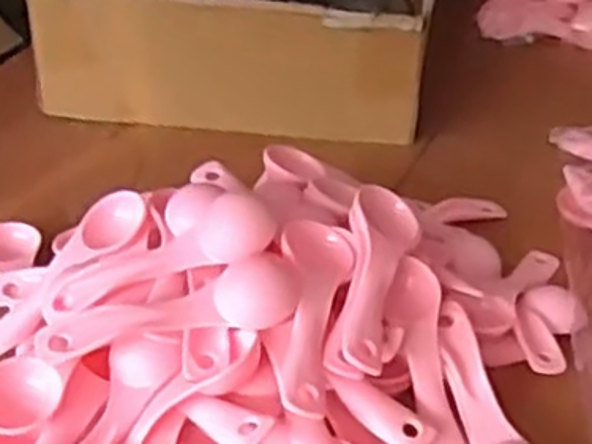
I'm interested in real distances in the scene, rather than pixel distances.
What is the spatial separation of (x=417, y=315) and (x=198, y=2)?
0.281 metres

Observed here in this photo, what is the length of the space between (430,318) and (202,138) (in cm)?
28.0

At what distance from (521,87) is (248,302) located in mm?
458

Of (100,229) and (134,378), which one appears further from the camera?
(100,229)

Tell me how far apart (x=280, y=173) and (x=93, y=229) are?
4.37 inches

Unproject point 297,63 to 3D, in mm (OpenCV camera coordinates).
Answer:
(1, -103, 669)

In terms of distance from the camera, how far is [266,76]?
682 millimetres

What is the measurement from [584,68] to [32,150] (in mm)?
443

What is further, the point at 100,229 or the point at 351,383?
the point at 100,229

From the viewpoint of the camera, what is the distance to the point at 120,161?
0.667 metres

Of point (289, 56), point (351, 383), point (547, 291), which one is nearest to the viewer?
point (351, 383)

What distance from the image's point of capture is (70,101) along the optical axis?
2.308ft

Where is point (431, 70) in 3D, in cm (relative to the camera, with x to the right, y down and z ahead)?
(11.1, -12.4, 83.3)

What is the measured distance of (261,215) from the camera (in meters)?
0.473

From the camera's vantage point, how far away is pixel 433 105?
2.693ft

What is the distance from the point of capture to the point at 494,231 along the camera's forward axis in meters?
0.608

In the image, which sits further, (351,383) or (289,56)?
(289,56)

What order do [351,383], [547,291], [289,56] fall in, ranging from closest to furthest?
[351,383] < [547,291] < [289,56]

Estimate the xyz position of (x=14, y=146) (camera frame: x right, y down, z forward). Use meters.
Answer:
(-0.185, -0.050, 0.684)

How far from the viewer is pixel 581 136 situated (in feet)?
2.184

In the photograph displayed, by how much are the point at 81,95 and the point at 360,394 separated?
0.356m

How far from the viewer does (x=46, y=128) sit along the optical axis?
71.3 cm

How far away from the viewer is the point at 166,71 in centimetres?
68.2
